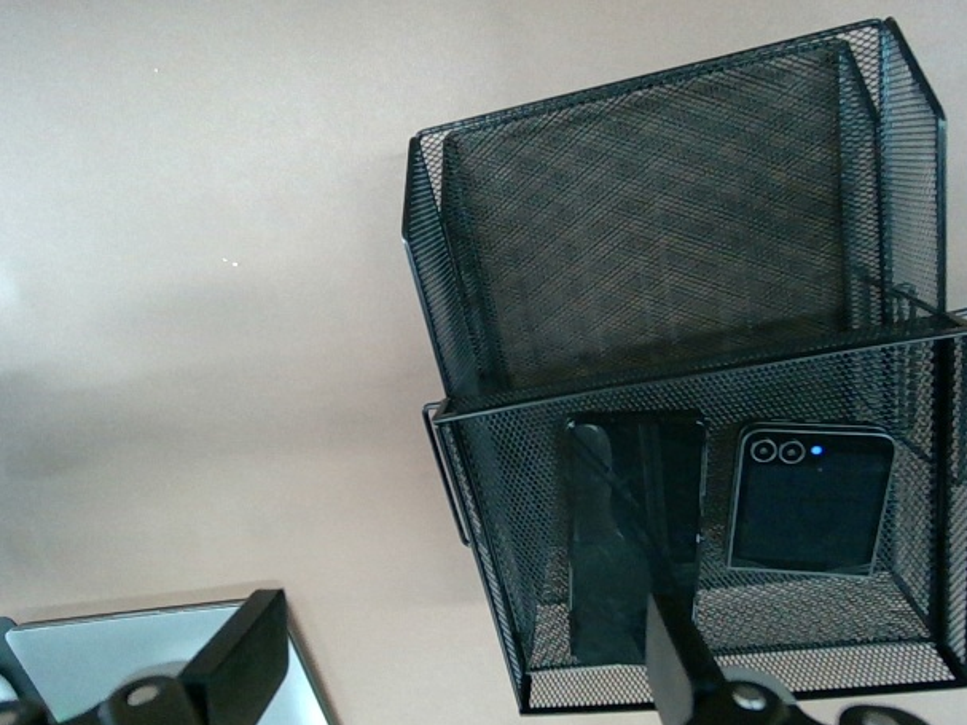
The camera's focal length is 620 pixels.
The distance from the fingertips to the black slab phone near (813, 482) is 8.2 inches.
